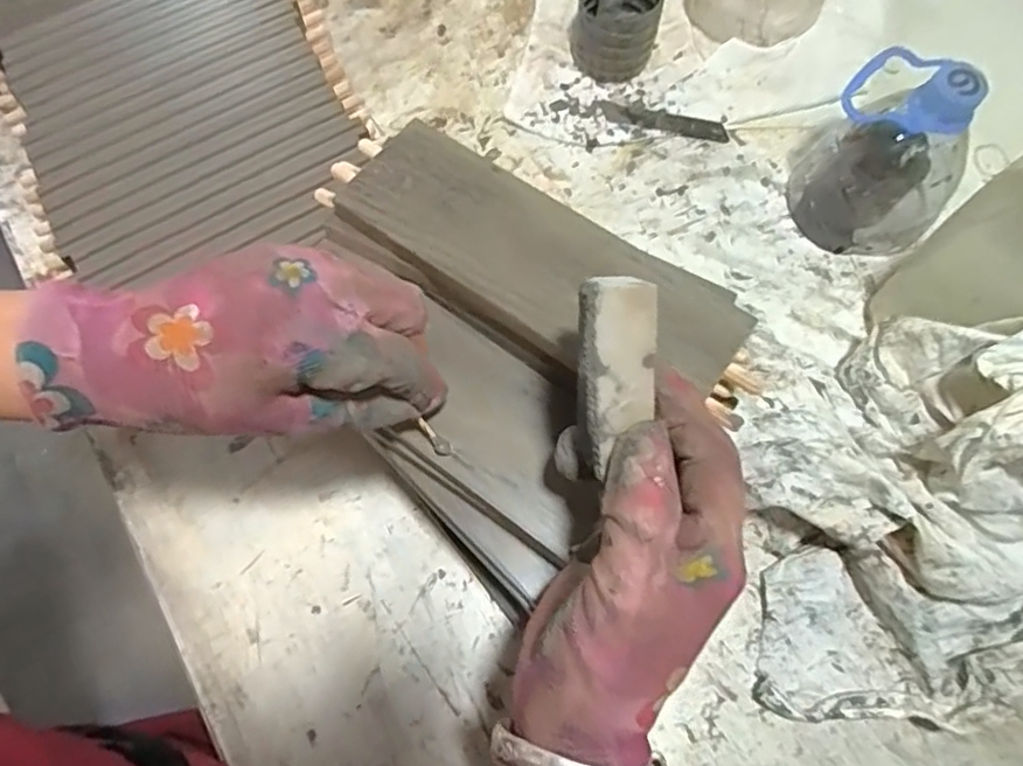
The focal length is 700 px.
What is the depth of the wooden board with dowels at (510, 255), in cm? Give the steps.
Edge pixels: (333, 163), (754, 392)
True span ≈ 22.9 cm
Apparent span = √((754 − 333)² + (392 − 163)²) = 479 px
Depth = focal length × true span ÷ apparent span = 700 × 22.9 ÷ 479 = 33.5 cm
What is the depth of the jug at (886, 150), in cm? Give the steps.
Edge pixels: (966, 62), (818, 247)
True span ≈ 15.6 cm
Apparent span = √((966 − 818)² + (247 − 62)²) = 237 px
Depth = focal length × true span ÷ apparent span = 700 × 15.6 ÷ 237 = 46.1 cm
